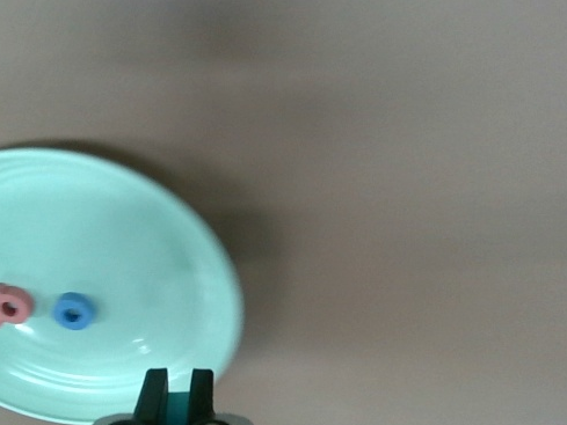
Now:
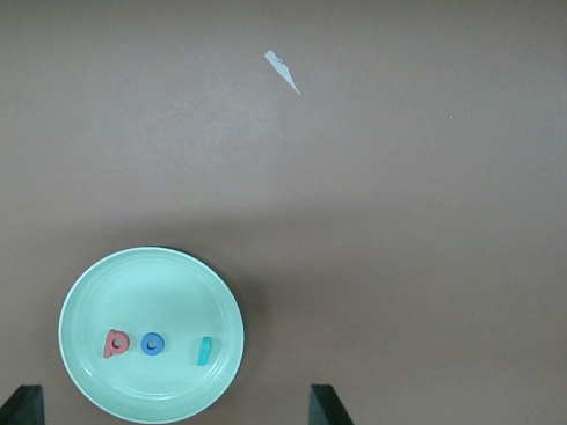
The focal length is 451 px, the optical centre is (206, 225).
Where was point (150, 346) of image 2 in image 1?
[70, 314]
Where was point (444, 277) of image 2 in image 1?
out of view
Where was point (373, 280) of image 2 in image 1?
[503, 231]
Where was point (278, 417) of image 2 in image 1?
[283, 412]
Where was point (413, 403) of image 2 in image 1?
[500, 409]
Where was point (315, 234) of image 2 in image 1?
[413, 134]
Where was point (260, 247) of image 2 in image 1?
[289, 153]
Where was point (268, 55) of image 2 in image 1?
out of view
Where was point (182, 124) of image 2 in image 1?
out of view
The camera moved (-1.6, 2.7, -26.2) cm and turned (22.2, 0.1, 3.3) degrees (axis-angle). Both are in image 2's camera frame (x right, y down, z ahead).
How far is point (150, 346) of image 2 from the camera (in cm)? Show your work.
Match in image 1: (70, 314)
Lens distortion: small
Without the rotation = (70, 314) rotated by (-22.2, -0.1, -3.3) degrees = (57, 532)
Shift in y = 532 - 346 = 186 px
Pixels from centre = 532 - 225 = 307 px
Depth = (focal length × move down - pixels from centre × move ahead) / shift = (451 × 2.7 - 307 × (-26.2)) / 186 = (1217.7 - (-8043.4)) / 186 = 9261.1 / 186 = 49.8 cm
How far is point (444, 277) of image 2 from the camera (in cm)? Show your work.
Match in image 1: out of view, so can't triangulate
Depth by eye ≈ 48.9 cm
